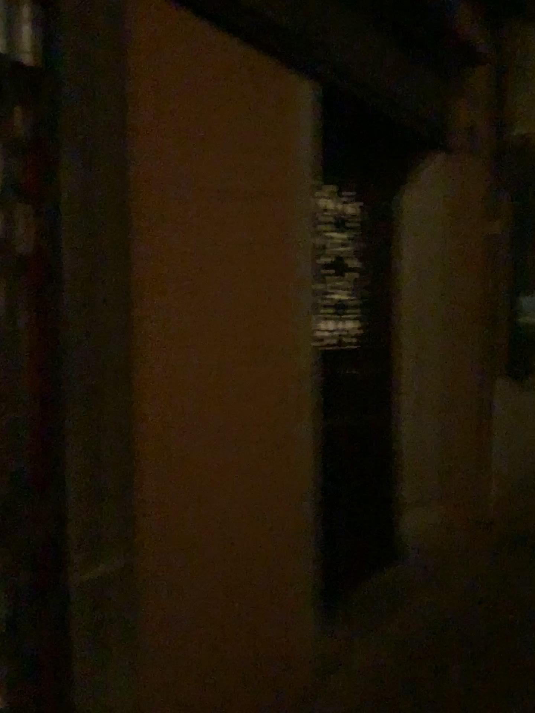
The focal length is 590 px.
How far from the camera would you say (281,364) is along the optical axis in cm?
182

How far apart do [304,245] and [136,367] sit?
770 mm

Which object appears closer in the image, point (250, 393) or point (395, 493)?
point (250, 393)

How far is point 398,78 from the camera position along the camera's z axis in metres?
2.29

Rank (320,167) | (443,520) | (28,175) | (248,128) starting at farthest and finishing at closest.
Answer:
1. (443,520)
2. (320,167)
3. (248,128)
4. (28,175)

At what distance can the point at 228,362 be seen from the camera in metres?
1.63

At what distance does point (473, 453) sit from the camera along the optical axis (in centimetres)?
296

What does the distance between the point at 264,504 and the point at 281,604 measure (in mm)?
347

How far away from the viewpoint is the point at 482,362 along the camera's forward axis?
306cm

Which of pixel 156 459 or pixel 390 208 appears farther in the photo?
pixel 390 208

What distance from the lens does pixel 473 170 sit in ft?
9.71

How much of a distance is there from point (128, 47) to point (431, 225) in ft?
6.15

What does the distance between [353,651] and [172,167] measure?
182 cm

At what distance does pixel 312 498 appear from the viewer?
1963 mm

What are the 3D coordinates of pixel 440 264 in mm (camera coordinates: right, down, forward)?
(833, -403, 2850)

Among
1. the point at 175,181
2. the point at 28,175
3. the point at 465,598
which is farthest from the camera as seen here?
the point at 465,598

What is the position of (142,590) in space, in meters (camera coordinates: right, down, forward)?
(-0.29, 0.57, 1.39)

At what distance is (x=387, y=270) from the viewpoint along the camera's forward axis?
2.76 meters

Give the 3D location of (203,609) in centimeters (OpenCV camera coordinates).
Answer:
(-17, 69, 158)

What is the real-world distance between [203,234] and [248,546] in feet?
2.93

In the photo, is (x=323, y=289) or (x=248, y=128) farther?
(x=323, y=289)

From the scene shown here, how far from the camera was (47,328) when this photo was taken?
1342 millimetres

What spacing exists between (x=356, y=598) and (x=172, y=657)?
1.16m
